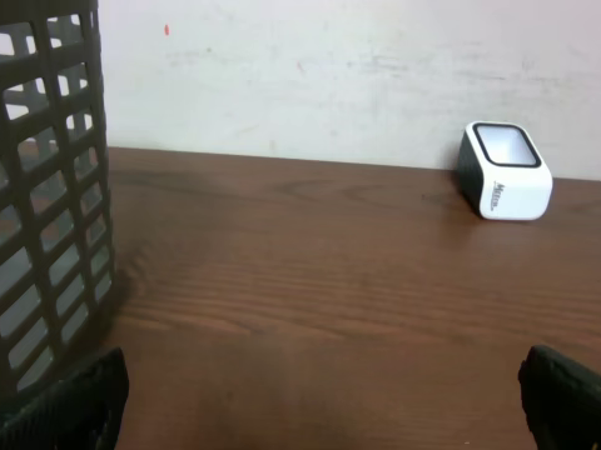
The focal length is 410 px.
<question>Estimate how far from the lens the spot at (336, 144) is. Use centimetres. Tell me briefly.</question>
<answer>From the viewpoint of this photo, the spot at (336, 144) is 59.6 centimetres away.</answer>
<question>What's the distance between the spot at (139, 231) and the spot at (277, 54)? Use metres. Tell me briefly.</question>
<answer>The Euclidean distance from the spot at (139, 231) to the spot at (277, 54) measures 0.287 metres.</answer>
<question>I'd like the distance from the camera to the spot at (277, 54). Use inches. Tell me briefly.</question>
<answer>From the lens, the spot at (277, 54) is about 21.0 inches away.</answer>
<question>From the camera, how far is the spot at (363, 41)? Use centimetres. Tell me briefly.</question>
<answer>The spot at (363, 41) sits 52.0 centimetres from the camera.</answer>
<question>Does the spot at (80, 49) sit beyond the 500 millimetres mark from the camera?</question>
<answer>no</answer>
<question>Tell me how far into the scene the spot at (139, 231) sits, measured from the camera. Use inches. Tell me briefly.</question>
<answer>The distance from the camera to the spot at (139, 231) is 16.9 inches.</answer>
